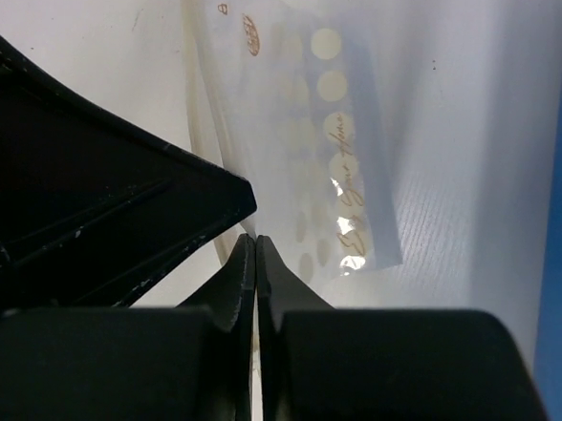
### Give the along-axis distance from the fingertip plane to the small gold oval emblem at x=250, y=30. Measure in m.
0.184

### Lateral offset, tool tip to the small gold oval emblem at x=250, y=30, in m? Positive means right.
-0.004

